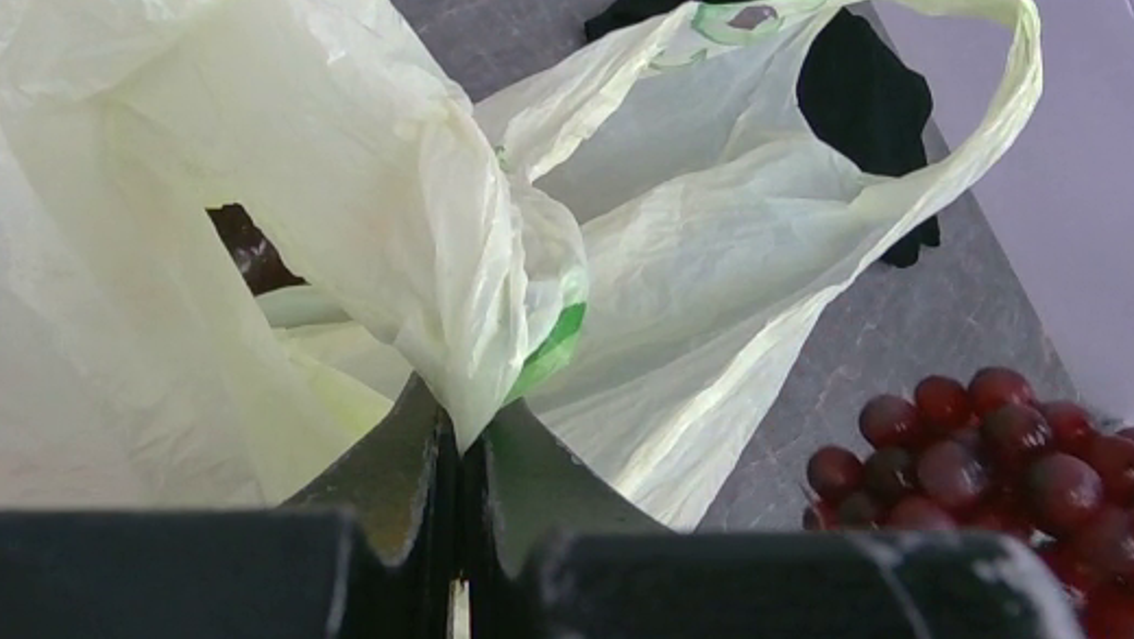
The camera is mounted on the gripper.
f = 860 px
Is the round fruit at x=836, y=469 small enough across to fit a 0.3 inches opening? No
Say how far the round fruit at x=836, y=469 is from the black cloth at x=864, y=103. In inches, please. 19.6 inches
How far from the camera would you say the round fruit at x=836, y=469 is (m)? It's about 0.302 metres away.
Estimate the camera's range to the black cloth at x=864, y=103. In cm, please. Its depth is about 71.0 centimetres.
